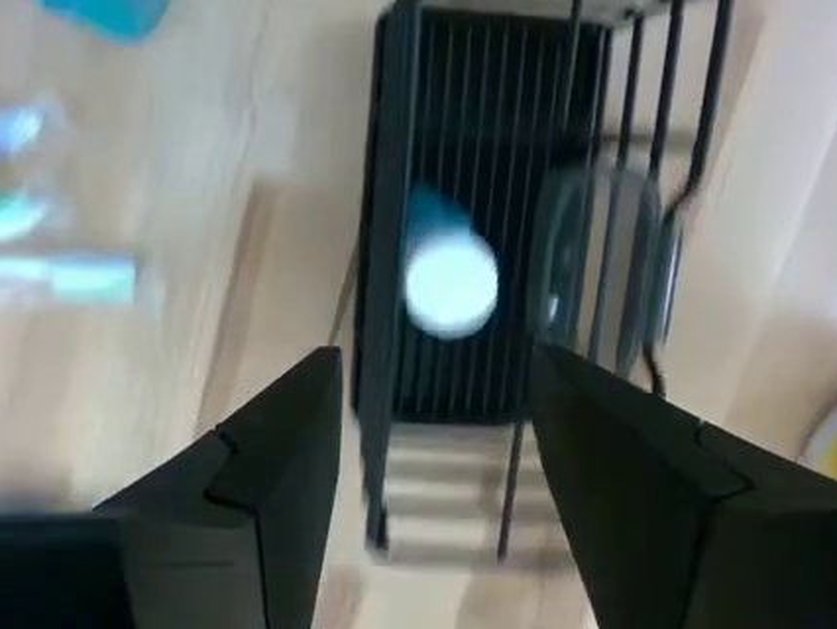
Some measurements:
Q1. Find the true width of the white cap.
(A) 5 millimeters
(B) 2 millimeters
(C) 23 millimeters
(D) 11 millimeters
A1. (C) 23 millimeters

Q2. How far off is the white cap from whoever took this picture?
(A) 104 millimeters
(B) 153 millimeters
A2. (B) 153 millimeters

